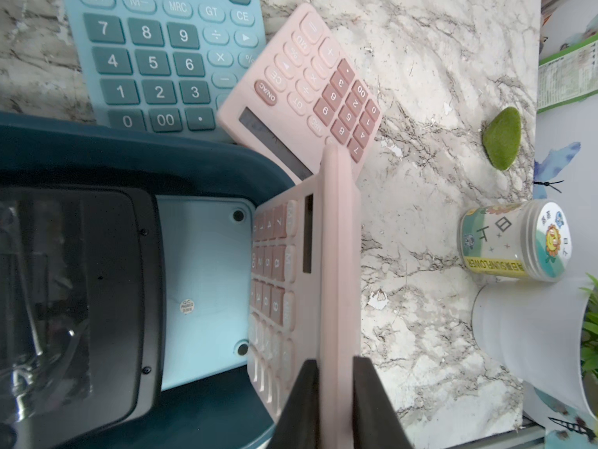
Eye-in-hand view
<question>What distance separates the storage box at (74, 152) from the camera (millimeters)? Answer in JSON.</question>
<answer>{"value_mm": 145}</answer>
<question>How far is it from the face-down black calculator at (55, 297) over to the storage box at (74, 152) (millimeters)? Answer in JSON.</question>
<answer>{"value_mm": 65}</answer>
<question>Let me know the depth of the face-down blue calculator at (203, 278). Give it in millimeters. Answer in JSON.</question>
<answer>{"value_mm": 187}</answer>
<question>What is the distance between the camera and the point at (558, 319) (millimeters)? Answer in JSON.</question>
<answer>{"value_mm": 230}</answer>
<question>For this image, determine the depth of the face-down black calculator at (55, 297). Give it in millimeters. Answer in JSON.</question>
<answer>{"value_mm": 132}</answer>
